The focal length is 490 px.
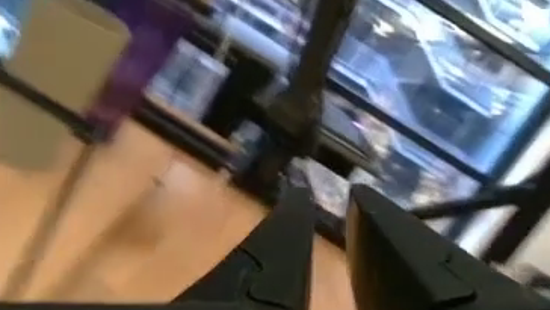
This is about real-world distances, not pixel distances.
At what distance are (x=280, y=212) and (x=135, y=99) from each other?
44.1 cm

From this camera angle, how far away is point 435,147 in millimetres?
3276

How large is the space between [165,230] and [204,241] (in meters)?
0.053

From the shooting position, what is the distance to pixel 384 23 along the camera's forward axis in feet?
10.174

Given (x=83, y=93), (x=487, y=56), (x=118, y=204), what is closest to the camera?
(x=83, y=93)

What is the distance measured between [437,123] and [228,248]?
288.5 centimetres

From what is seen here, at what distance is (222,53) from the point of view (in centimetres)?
115.8

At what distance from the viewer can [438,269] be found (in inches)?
2.71

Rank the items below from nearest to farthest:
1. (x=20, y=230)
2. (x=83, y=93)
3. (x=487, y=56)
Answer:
(x=20, y=230), (x=83, y=93), (x=487, y=56)

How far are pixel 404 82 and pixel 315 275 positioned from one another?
2718 mm

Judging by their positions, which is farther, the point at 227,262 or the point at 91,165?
the point at 91,165

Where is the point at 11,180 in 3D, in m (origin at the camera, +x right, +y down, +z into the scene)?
(-0.200, 0.019, 0.371)

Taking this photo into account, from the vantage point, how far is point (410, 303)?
6.7 centimetres

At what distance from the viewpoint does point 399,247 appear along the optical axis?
2.99 inches

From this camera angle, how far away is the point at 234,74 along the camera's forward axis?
1159mm

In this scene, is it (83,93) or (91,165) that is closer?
(83,93)

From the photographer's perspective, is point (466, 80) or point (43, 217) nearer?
point (43, 217)

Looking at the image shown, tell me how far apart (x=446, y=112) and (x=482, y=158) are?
0.400 meters

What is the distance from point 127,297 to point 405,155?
121.03 inches

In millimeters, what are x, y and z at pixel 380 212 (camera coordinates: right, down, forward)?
(20, 11, 92)

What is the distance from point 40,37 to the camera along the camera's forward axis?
0.351 meters

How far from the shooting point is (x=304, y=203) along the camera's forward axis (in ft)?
0.321

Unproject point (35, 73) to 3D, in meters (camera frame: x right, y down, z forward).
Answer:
(-0.175, -0.060, 0.353)
